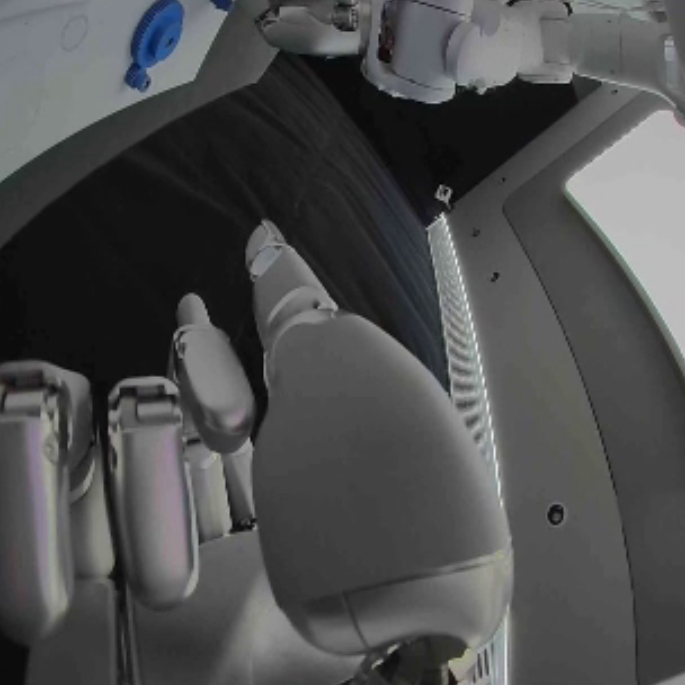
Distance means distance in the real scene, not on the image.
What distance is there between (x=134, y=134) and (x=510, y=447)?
1625mm

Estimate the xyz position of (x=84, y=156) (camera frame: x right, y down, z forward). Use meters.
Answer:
(-0.260, -0.163, 0.218)

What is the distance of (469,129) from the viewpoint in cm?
256.0

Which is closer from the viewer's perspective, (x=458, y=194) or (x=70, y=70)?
(x=70, y=70)

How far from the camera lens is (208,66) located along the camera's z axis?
365 mm

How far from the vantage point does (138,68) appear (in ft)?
0.63

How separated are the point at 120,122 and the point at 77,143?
0.227ft

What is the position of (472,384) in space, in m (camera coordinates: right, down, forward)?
(0.762, 0.187, 1.714)

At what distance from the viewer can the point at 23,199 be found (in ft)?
0.51

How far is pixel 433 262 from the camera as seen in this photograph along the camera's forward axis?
2658 mm

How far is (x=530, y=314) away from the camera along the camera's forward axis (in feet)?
5.49

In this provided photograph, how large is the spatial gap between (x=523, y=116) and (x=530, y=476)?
273.1 centimetres

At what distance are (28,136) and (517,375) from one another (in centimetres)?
185.3

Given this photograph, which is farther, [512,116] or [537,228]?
[512,116]

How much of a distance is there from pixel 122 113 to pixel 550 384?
1.76 meters

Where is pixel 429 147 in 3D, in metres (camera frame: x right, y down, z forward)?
(0.864, -1.453, 2.642)

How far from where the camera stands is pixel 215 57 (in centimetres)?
36.5

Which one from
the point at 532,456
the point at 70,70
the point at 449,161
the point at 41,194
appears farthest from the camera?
the point at 449,161

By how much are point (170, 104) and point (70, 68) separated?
0.25 meters

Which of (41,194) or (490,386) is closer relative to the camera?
(41,194)

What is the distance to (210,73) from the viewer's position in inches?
15.30

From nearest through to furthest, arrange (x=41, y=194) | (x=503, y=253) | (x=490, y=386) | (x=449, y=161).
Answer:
(x=41, y=194) < (x=490, y=386) < (x=503, y=253) < (x=449, y=161)

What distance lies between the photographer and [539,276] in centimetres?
176.7
